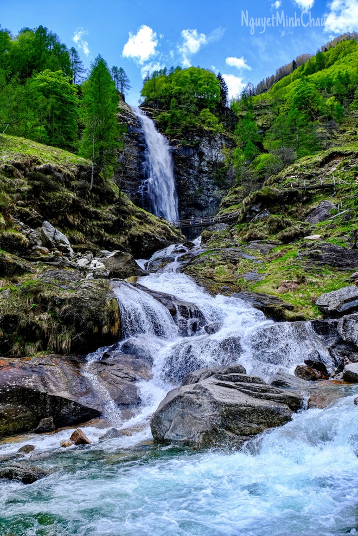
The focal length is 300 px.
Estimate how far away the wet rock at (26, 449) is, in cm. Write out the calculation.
Endpoints: (18, 452), (33, 445)
Real span ~ 34.5 cm
Span in pixels = sqrt((33 - 18)**2 + (452 - 445)**2) = 17 px
Distance = focal length * real span / span in pixels = 300 * 34.5 / 17 = 608.8 cm
